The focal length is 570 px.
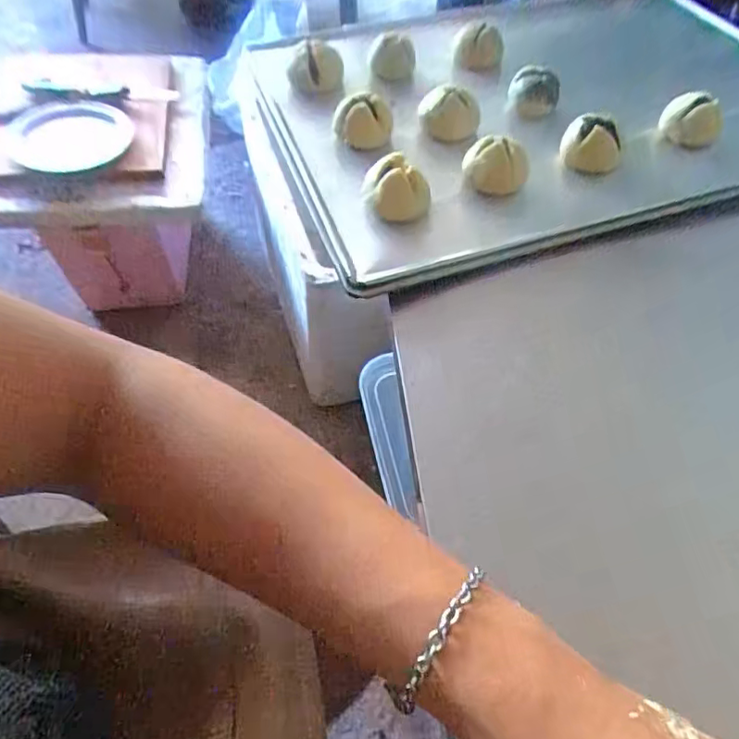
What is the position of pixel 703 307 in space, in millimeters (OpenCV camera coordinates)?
(229, -42, 390)

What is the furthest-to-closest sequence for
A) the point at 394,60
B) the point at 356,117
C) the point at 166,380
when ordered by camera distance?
the point at 394,60 → the point at 356,117 → the point at 166,380

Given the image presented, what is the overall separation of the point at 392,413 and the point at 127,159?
750 millimetres

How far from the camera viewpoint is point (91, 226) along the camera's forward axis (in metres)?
1.089

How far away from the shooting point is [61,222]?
108.1cm

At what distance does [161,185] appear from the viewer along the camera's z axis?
3.550ft

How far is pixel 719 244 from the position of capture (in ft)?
1.304

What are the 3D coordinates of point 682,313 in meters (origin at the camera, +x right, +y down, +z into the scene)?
(0.215, -0.039, 0.391)

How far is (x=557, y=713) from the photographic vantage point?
18.8cm

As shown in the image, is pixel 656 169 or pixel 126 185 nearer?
pixel 656 169

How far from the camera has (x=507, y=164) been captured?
394mm

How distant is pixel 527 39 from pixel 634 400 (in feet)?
1.242

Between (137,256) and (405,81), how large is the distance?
2.813 feet

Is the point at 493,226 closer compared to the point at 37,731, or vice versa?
the point at 37,731

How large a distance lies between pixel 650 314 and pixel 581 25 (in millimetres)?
380

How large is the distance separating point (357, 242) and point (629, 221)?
0.287 metres

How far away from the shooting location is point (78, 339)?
277 mm

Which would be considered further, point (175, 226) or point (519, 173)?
point (175, 226)

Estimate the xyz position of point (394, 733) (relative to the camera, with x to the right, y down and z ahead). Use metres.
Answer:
(0.039, 0.574, 0.895)

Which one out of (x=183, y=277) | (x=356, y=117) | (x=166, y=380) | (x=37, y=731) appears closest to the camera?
(x=166, y=380)

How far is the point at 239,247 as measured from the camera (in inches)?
64.74

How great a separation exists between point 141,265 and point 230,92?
46.0 centimetres

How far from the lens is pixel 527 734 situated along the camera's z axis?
18.4 centimetres
